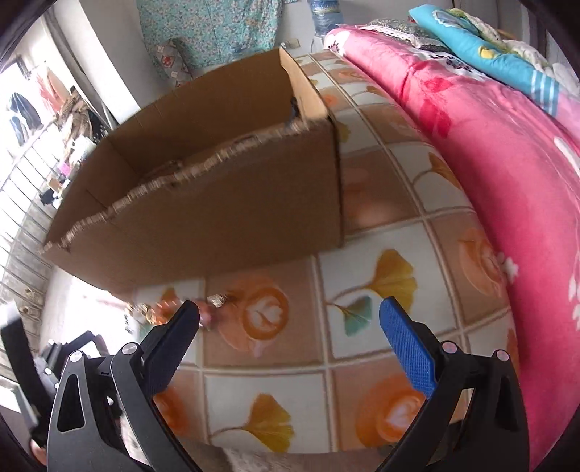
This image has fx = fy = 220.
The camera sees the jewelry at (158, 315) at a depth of 0.178m.
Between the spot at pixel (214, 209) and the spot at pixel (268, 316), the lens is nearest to the spot at pixel (214, 209).
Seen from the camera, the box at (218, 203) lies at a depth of 0.111m.
